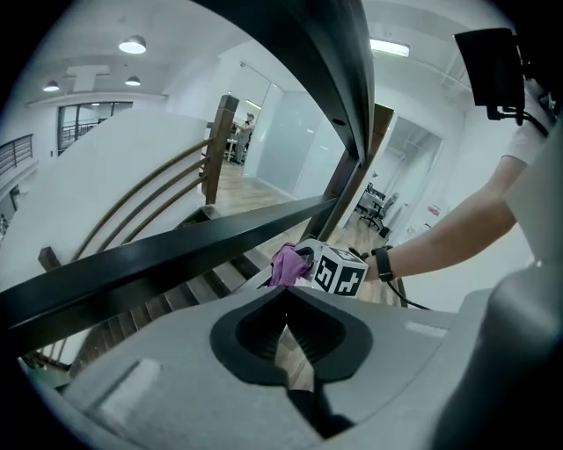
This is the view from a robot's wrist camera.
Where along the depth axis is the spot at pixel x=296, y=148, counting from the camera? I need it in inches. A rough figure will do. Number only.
101
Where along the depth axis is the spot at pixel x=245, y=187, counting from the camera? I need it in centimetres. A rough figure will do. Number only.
244
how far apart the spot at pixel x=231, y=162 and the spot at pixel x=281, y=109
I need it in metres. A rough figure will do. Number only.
2.43
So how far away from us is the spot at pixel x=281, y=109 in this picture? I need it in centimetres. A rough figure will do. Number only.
247
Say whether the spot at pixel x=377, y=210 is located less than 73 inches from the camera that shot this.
No.
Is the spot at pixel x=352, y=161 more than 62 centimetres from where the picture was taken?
No.
